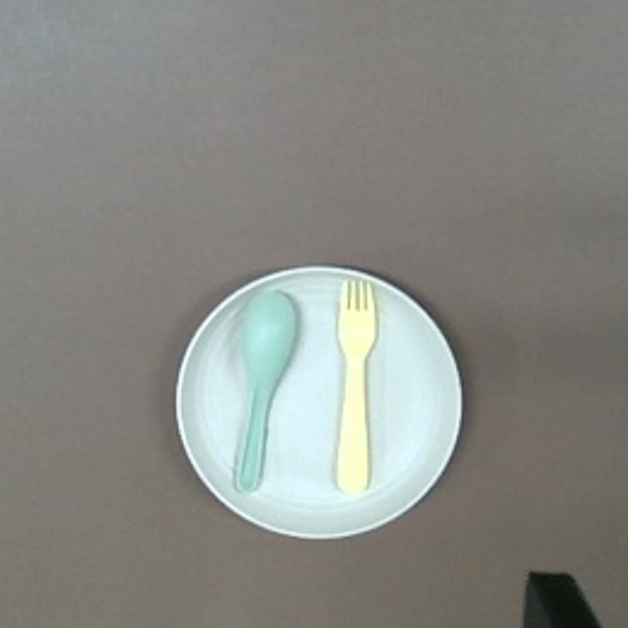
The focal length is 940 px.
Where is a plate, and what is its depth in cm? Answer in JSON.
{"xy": [411, 370], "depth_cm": 66.9}
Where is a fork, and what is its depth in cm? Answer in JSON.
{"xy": [358, 303], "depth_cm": 65.5}
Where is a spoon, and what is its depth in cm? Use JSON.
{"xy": [271, 315], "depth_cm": 64.5}
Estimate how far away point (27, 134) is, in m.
0.646
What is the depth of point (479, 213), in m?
0.652
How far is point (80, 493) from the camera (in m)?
0.696
